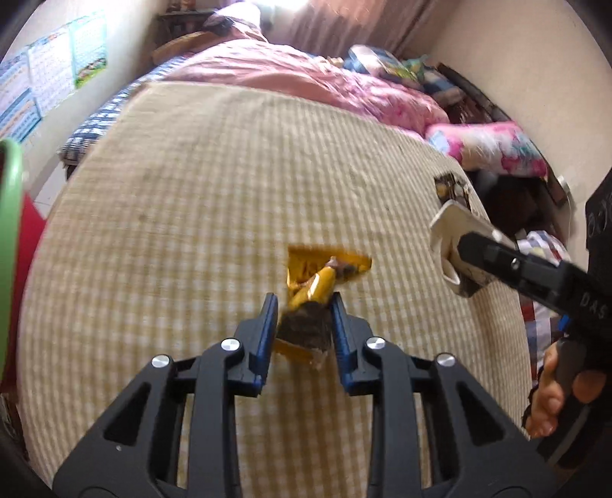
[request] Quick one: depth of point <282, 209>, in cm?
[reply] 17.1
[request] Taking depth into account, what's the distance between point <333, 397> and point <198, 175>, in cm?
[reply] 17.8
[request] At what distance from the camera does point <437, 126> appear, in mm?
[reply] 999
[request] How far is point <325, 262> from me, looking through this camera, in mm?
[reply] 131
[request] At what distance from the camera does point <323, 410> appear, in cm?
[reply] 10.7
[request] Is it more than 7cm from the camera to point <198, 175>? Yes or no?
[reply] yes
